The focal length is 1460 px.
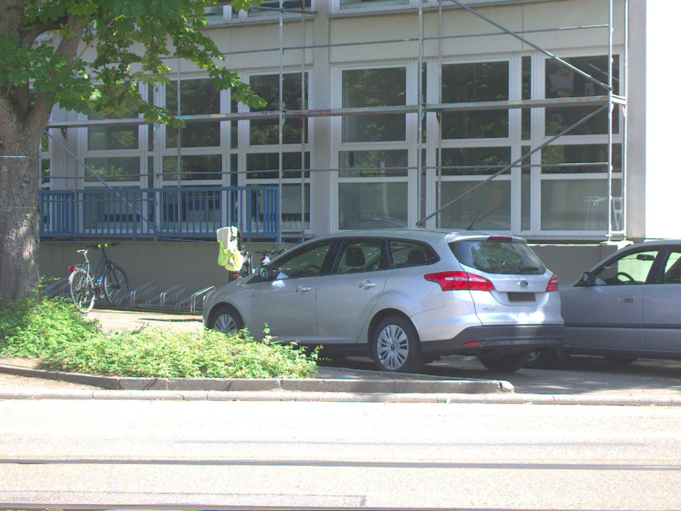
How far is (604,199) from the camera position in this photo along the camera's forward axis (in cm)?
2274

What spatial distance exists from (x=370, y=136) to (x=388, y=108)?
239 cm

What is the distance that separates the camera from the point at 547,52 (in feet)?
75.4

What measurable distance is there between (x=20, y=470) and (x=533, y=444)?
11.4ft

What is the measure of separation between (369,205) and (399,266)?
10.8 metres

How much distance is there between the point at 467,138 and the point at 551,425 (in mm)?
18416

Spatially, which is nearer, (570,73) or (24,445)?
(24,445)

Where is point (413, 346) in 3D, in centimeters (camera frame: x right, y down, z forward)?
(70, 87, 1406)

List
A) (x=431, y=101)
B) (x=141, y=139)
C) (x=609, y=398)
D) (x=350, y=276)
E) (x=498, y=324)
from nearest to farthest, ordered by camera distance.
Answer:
(x=609, y=398)
(x=498, y=324)
(x=350, y=276)
(x=431, y=101)
(x=141, y=139)

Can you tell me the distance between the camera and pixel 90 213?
27.5 metres

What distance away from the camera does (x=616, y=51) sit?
22.5 m

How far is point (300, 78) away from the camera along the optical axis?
27.2 m

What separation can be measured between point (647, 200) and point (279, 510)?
1569cm

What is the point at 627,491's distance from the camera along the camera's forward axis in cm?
807

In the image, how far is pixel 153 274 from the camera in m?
24.6

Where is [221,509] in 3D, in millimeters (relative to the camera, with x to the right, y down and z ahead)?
(-614, 1297, 7494)

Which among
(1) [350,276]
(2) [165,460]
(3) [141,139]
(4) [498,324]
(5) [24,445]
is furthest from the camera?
(3) [141,139]

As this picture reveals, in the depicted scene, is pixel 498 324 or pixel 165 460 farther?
pixel 498 324

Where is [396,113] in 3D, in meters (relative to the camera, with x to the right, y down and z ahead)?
(0.91, -2.31, 23.81)

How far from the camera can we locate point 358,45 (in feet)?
79.3

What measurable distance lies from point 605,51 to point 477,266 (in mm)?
9468

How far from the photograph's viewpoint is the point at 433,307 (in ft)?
45.8

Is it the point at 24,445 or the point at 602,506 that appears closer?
the point at 602,506
